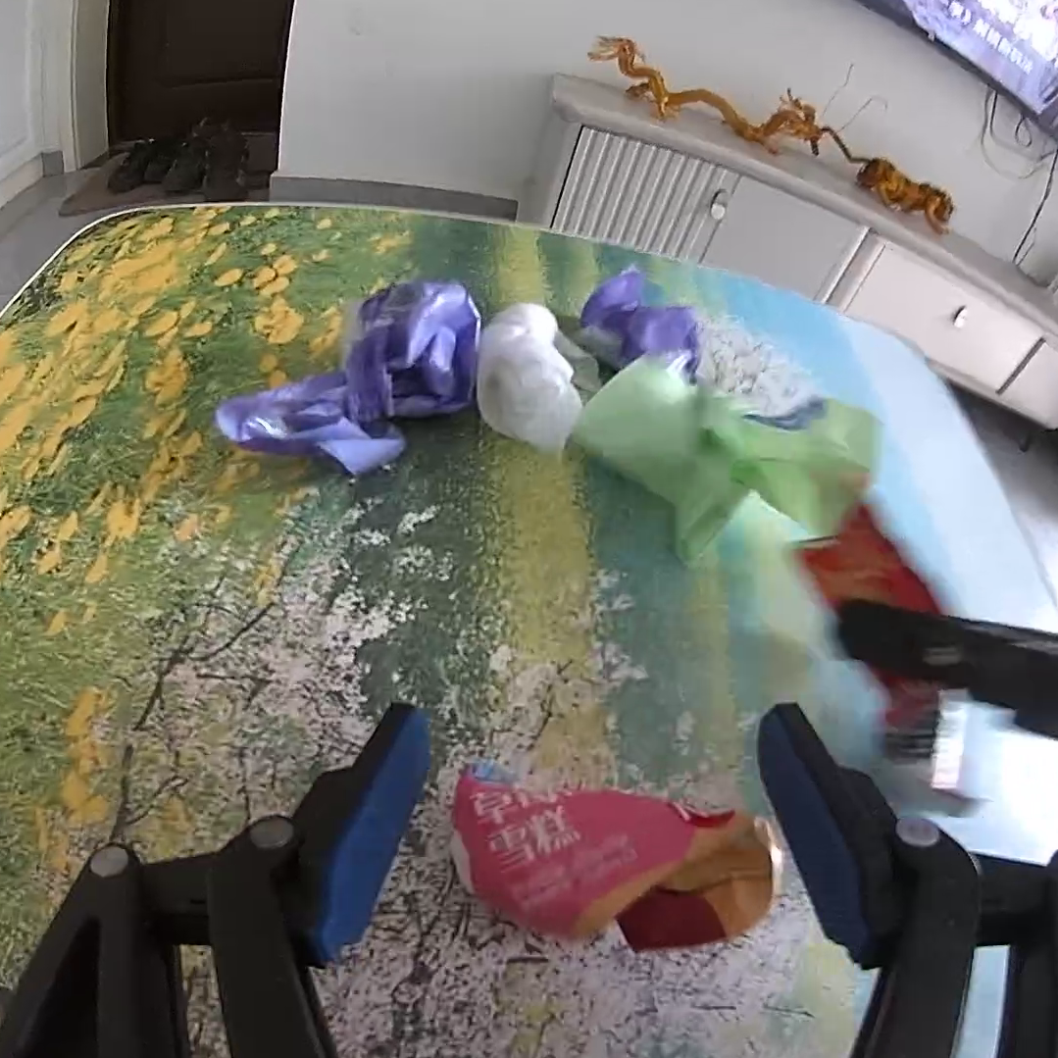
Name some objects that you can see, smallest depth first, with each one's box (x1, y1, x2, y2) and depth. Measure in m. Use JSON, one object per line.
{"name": "purple plastic wrapper", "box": [216, 281, 480, 476], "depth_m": 0.170}
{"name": "white crumpled tissue", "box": [477, 303, 582, 452], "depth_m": 0.193}
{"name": "green plastic wrapper", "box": [571, 358, 878, 561], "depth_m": 0.196}
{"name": "purple plastic wrapper", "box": [580, 268, 699, 378], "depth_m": 0.229}
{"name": "golden dragon figurine", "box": [588, 37, 955, 233], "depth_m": 0.915}
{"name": "dark shoe", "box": [162, 123, 209, 195], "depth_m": 1.029}
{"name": "dark shoe", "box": [203, 124, 248, 202], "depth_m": 1.037}
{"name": "dark shoe", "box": [143, 139, 178, 184], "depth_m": 1.043}

